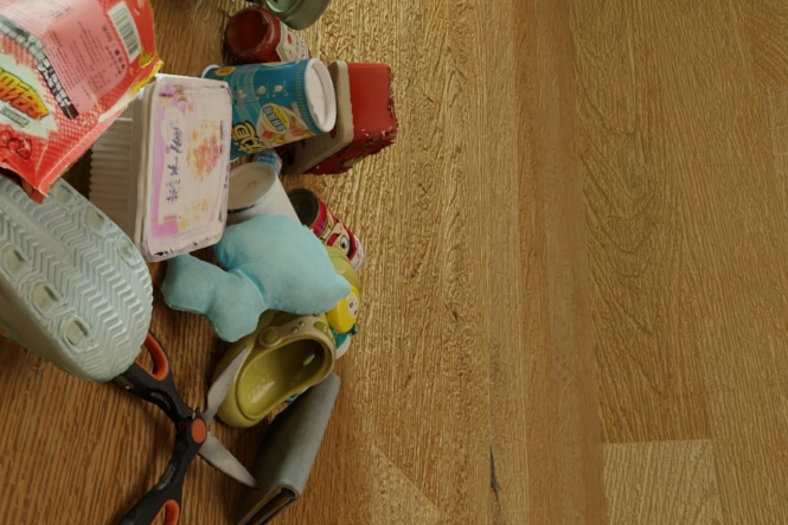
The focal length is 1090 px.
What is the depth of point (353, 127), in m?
1.085
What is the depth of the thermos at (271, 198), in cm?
104.9
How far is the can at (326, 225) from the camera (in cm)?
116.4
